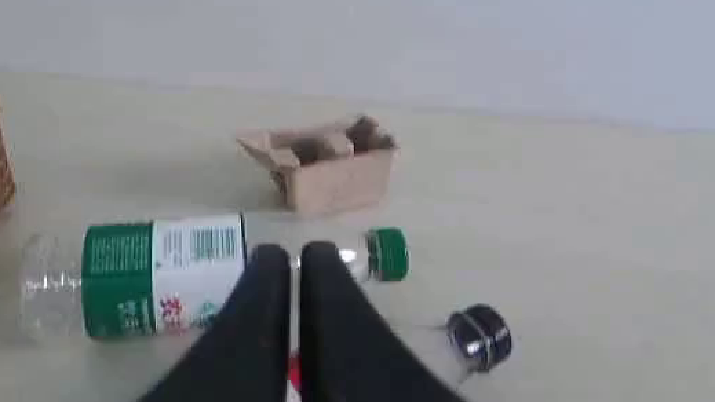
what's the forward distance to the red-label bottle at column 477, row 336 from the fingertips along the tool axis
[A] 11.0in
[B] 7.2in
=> [B]
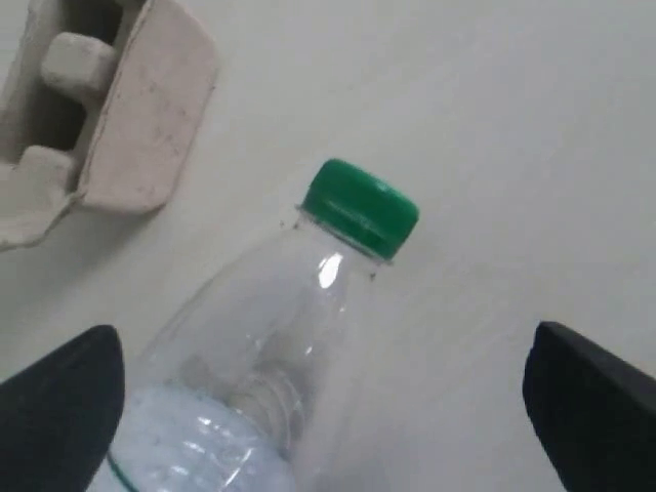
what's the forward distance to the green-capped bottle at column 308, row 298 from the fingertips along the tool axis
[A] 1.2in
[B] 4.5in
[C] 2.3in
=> [C]
